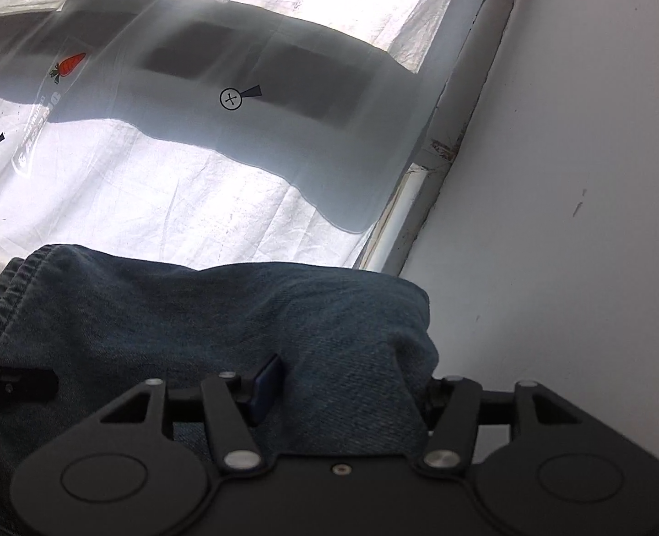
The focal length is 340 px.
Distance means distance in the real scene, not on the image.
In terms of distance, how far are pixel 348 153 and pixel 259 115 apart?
11.4cm

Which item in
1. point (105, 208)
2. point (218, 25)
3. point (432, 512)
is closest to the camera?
point (432, 512)

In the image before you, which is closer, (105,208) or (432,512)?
(432,512)

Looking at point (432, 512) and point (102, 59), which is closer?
point (432, 512)

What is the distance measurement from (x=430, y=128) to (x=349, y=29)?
0.15m

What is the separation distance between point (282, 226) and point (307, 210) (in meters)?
0.04

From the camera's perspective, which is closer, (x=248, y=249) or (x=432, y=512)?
(x=432, y=512)

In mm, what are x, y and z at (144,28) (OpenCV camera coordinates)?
(-245, -312, 315)

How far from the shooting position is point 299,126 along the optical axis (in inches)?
14.57

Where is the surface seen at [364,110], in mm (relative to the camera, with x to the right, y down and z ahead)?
(39, -181, 363)

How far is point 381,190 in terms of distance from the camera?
39.1cm

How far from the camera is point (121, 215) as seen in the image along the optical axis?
0.41 meters

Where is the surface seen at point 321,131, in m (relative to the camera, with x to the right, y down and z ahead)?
(-0.010, -0.157, 0.371)

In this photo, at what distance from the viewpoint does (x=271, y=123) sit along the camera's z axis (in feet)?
1.21

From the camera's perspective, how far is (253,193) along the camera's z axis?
398mm

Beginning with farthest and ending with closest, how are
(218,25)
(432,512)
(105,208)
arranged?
(105,208)
(218,25)
(432,512)

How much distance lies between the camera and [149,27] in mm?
315

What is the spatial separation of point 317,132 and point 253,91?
0.09m

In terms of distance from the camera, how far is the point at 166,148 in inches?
14.75

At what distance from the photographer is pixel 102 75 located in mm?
331

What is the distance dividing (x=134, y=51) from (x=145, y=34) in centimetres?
2.7

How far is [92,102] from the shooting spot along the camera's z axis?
0.34 m

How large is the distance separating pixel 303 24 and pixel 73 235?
0.43 m
